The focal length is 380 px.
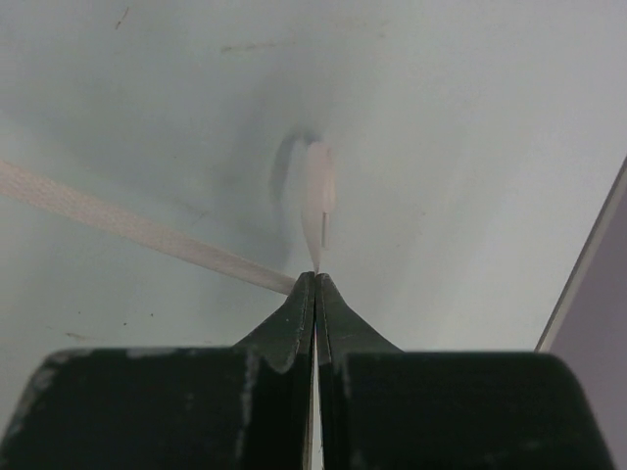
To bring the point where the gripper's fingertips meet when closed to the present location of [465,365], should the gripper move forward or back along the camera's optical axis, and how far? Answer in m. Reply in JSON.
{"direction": "back", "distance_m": 0.116}

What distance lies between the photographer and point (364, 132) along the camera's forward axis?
0.620 feet

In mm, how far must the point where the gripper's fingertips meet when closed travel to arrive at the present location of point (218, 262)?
52

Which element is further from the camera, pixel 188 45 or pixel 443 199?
pixel 443 199

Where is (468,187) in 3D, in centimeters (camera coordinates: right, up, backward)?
(8.6, 2.9, -21.9)

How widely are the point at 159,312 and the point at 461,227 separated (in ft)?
0.552

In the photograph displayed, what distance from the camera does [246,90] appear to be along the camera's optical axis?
16.5cm

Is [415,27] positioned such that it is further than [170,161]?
Yes

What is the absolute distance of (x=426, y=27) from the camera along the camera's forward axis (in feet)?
0.622

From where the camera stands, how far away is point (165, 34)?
15.0 centimetres

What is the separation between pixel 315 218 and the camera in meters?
0.188

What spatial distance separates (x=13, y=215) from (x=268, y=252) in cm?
10.2

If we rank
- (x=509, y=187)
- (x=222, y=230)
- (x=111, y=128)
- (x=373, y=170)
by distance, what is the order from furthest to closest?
(x=509, y=187), (x=373, y=170), (x=222, y=230), (x=111, y=128)

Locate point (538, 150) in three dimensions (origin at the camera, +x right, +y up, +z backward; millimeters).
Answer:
(135, 53, -233)

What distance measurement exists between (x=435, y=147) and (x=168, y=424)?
20.0cm

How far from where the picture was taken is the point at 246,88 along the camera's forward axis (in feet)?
0.540

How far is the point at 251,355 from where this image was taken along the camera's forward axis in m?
0.036

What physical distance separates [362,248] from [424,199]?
0.044 meters

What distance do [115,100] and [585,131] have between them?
0.270 metres

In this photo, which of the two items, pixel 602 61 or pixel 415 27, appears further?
pixel 602 61

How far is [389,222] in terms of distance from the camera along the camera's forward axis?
204 millimetres

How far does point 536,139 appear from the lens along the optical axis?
0.756 feet

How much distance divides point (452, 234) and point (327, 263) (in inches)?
3.09

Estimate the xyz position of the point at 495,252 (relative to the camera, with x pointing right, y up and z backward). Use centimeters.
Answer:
(11.0, -0.9, -23.6)

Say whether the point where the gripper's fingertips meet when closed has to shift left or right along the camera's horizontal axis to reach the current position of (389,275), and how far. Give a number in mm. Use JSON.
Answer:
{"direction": "right", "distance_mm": 41}

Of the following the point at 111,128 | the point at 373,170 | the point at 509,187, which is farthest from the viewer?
the point at 509,187

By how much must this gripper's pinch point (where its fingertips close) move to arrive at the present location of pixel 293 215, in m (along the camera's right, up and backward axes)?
(-0.010, 0.027, -0.034)
